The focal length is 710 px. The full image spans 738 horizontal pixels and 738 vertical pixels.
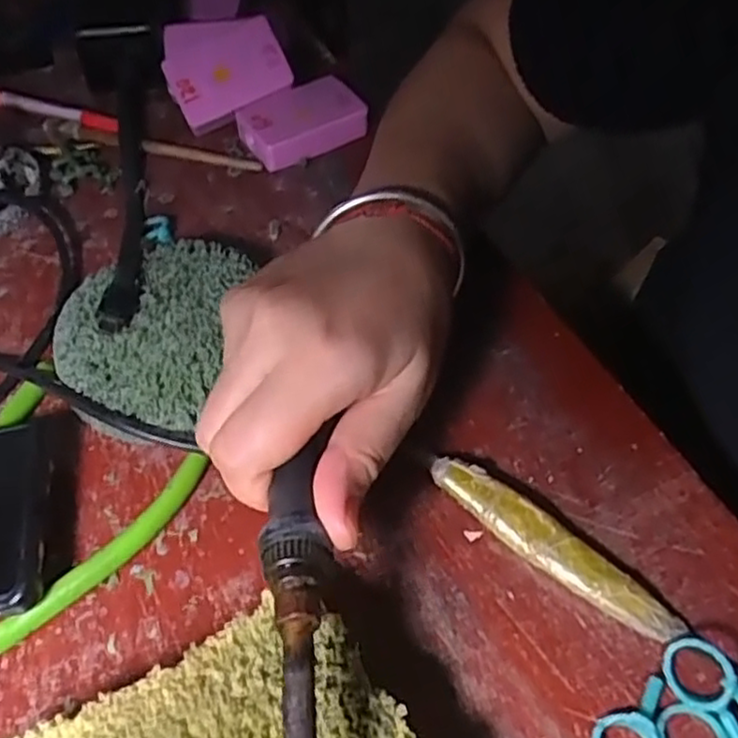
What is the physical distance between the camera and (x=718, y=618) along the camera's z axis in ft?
0.859

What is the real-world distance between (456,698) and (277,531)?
0.091m

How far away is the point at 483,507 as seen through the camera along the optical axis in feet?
0.901

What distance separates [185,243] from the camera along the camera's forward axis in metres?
0.345

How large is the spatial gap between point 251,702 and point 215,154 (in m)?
0.312

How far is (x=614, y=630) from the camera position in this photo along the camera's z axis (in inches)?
10.18

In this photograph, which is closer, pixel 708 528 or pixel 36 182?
pixel 708 528

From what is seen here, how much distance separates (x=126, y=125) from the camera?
43.9 centimetres

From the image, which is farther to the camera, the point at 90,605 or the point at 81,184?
the point at 81,184

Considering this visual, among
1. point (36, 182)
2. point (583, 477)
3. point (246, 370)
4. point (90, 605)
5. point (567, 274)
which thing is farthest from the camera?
point (567, 274)

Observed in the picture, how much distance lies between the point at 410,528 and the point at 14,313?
225 mm

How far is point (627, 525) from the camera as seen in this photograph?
282 mm

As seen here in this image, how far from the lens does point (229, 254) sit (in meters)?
0.339

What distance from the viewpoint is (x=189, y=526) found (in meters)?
0.280

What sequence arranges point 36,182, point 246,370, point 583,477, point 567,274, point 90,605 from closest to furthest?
point 246,370 → point 90,605 → point 583,477 → point 36,182 → point 567,274

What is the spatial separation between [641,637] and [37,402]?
0.261 meters

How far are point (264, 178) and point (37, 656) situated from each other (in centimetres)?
26.9

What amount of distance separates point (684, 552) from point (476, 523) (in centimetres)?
7.7

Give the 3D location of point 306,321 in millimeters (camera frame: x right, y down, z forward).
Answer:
(-20, -15, 223)

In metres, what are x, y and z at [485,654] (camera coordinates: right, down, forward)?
(0.040, 0.100, 0.254)

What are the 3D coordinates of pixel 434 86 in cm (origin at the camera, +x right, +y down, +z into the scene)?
(3.3, -14.4, 35.8)

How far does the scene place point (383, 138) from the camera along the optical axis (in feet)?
1.179

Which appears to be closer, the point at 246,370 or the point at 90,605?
the point at 246,370
